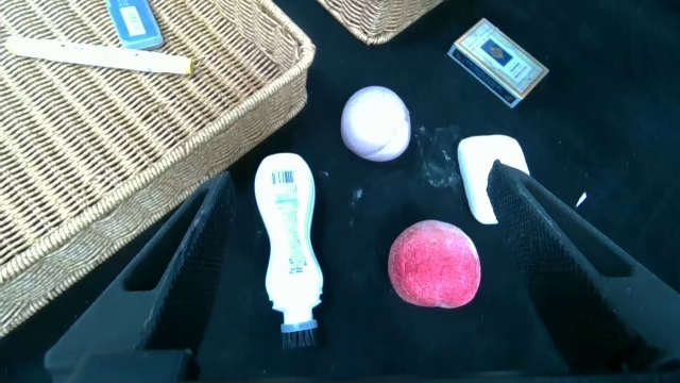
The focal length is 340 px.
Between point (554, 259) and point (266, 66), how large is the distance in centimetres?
31.8

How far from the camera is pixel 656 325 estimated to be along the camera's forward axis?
64 mm

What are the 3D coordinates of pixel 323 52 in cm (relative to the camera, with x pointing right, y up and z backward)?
(-1.1, 14.8, -37.0)

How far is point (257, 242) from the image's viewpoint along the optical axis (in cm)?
28.9

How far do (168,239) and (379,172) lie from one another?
10.20 inches

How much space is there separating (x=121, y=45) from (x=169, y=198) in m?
0.17

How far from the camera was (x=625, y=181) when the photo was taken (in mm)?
368

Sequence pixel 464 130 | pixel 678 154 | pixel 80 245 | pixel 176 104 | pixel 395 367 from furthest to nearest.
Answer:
pixel 678 154
pixel 464 130
pixel 176 104
pixel 395 367
pixel 80 245

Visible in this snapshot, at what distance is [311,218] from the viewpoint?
276 millimetres

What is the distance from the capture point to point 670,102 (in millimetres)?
417

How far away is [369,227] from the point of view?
307 mm

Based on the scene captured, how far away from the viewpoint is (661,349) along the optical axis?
6.1 cm

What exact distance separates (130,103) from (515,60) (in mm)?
401

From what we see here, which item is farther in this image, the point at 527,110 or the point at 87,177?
the point at 527,110

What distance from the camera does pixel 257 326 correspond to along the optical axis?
0.27m

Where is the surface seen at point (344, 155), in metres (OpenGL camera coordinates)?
(0.011, 0.033, -0.330)

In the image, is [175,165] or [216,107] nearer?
[175,165]
